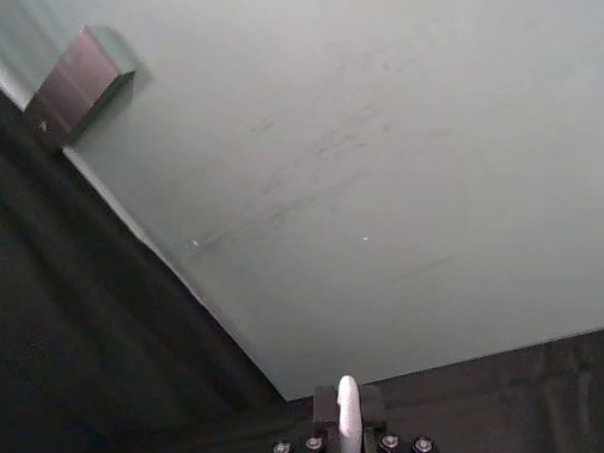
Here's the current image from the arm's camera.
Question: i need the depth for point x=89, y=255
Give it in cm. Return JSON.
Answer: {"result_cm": 92.9}

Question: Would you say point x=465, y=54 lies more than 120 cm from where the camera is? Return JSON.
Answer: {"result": false}

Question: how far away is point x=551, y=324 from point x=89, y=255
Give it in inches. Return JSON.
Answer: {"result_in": 33.1}

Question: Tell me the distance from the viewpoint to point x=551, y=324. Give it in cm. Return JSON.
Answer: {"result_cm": 73.0}

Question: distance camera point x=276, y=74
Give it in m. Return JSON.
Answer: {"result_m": 0.694}

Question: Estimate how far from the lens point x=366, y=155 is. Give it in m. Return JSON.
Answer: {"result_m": 0.704}

